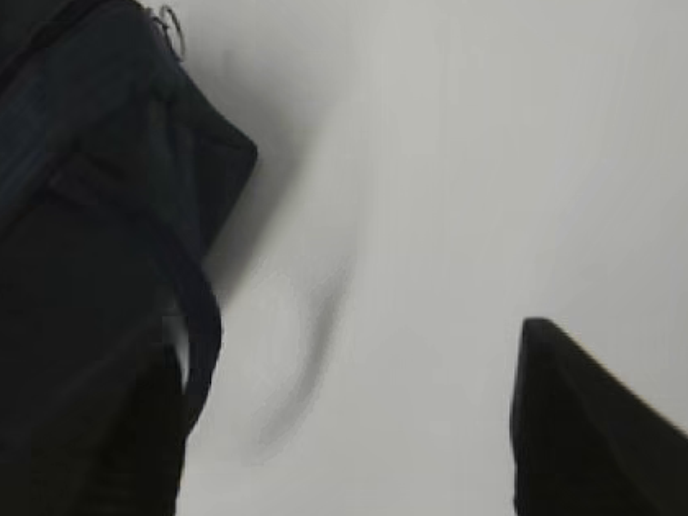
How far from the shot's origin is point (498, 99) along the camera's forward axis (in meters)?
0.463

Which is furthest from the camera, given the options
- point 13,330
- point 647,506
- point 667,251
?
point 667,251

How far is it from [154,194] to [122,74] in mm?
49

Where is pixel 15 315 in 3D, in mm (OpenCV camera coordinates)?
(-128, 22, 318)

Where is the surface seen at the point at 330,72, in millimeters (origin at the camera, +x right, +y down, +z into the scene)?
(-8, -110, 473)

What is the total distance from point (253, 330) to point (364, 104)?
5.77 inches

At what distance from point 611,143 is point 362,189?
5.67 inches

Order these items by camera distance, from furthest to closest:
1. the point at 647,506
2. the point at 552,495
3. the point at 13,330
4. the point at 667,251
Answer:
1. the point at 667,251
2. the point at 13,330
3. the point at 552,495
4. the point at 647,506

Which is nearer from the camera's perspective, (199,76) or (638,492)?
(638,492)

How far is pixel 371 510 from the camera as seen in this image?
0.441 m

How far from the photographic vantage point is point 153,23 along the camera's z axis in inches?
13.80

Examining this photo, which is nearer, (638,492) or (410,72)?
(638,492)

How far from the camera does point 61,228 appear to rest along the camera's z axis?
31.1 cm

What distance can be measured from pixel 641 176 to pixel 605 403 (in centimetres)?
38.8

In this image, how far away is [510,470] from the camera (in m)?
0.437

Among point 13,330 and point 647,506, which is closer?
point 647,506

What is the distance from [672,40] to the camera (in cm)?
45.9

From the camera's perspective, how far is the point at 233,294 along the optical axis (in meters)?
0.462

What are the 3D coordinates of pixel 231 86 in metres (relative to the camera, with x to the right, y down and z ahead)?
(-0.067, -0.103, 0.477)

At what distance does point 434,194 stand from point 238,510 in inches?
8.06

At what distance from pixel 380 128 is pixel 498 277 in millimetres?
110

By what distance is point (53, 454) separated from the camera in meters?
0.084

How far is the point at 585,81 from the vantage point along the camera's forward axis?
1.509 feet
